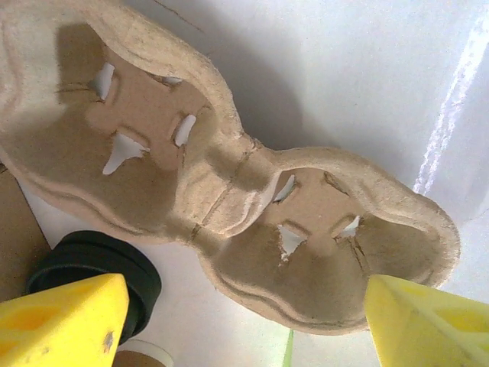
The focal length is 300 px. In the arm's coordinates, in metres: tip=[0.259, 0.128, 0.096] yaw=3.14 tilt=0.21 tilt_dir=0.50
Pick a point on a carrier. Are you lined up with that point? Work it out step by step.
Carrier: at (229, 183)
Where the gripper would land: (265, 210)
Offset right in the image: about -0.015 m
Offset up in the image: about 0.013 m
Image right, in the arm's axes = (cos(yaw), sin(yaw)) = (cos(3.14), sin(3.14)) = (-1.000, 0.002)
Image up, in the arm's axes = (-sin(yaw), cos(yaw)) = (-0.002, -1.000)
Move = offset right * image right + offset up * image up = -0.015 * (-1.000, 0.002) + 0.013 * (-0.002, -1.000) = (0.015, -0.013) m
New position = tip + move = (0.259, 0.128) + (0.015, -0.013) = (0.274, 0.115) m
Distance to move = sqrt(0.015^2 + (-0.013)^2) = 0.01985 m
Lined up (within 0.02 m)? 0.01985 < 0.02, so yes
